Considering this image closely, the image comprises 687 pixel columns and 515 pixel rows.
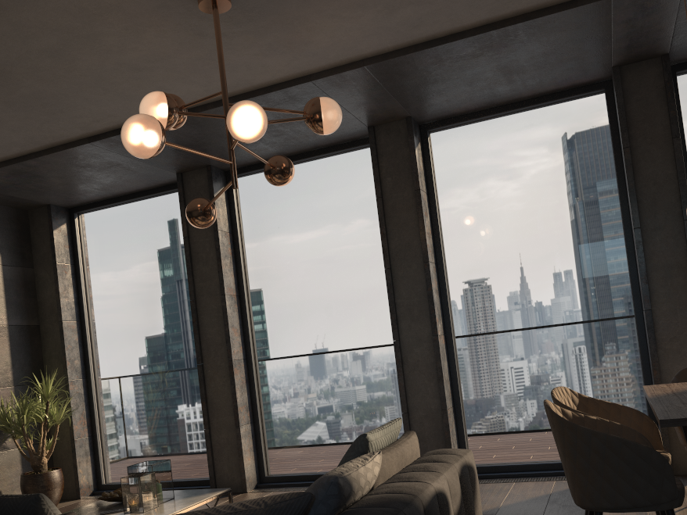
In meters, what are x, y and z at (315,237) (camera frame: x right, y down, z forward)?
(-0.25, -0.18, 6.33)

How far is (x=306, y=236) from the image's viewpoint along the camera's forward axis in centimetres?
636

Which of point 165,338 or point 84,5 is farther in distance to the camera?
point 165,338

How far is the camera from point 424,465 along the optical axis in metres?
3.04

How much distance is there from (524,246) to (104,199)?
4.25 metres

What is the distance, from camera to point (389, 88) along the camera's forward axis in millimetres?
5146

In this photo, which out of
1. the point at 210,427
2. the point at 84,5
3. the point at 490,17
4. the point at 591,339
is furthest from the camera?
the point at 210,427

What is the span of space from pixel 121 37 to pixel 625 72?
11.6ft

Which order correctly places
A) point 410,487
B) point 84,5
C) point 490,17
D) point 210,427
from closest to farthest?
point 410,487, point 84,5, point 490,17, point 210,427

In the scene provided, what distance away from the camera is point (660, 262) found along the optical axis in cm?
503

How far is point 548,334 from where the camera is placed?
552 centimetres

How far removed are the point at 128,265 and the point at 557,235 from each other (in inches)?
164

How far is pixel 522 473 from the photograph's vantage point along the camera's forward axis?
17.6 feet

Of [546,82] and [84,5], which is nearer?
[84,5]

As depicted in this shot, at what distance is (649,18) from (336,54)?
1969 millimetres

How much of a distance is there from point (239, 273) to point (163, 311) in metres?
0.96

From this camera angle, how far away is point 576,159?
557cm

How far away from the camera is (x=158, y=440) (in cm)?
676

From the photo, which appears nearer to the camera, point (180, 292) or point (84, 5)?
point (84, 5)

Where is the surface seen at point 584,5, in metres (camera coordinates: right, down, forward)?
(1.41, -1.47, 4.24)

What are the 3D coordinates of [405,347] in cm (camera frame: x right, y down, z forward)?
(51, 74, 566)

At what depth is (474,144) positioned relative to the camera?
5880 mm

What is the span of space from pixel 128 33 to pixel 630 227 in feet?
12.4
